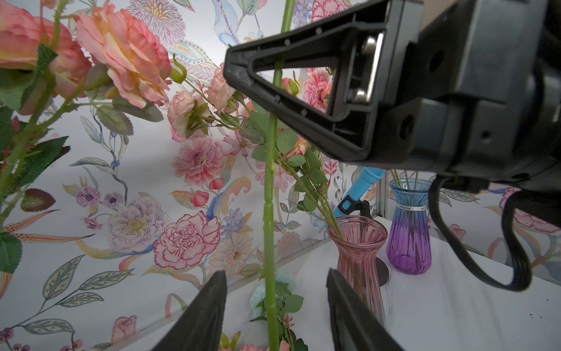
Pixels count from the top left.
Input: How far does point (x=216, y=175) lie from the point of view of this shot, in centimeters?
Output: 50.4
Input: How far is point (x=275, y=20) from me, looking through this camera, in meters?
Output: 0.527
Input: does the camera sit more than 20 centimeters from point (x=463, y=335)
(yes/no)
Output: Yes
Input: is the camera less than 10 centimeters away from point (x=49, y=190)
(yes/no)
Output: No
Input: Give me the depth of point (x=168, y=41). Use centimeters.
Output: 41.6
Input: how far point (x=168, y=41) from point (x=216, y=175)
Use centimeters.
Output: 29.0
